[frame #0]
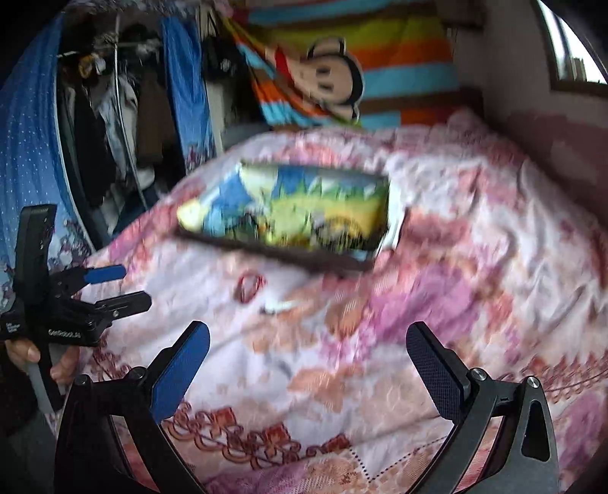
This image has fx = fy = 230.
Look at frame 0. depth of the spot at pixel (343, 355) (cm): 20
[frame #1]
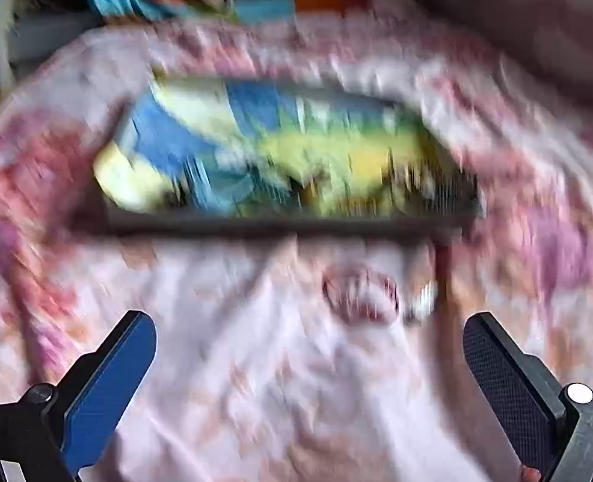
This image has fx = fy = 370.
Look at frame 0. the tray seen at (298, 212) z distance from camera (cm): 42
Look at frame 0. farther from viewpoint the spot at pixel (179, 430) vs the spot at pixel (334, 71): spot at pixel (334, 71)
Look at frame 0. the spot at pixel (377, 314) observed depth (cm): 23
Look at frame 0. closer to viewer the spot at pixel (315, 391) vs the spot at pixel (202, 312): spot at pixel (315, 391)
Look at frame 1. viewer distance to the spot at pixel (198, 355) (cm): 21
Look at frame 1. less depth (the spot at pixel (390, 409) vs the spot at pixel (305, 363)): spot at pixel (390, 409)
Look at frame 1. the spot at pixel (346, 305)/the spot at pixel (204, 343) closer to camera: spot at pixel (204, 343)
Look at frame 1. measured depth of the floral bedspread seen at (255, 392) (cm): 21
